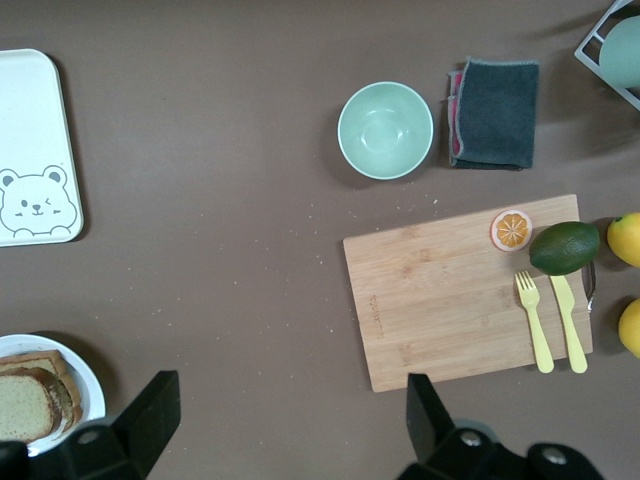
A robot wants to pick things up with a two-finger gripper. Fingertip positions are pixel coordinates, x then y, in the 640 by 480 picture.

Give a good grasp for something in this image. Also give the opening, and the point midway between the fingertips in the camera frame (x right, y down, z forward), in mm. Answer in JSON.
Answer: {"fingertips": [[554, 280], [566, 215]], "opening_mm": 87, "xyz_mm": [314, 8, 505]}

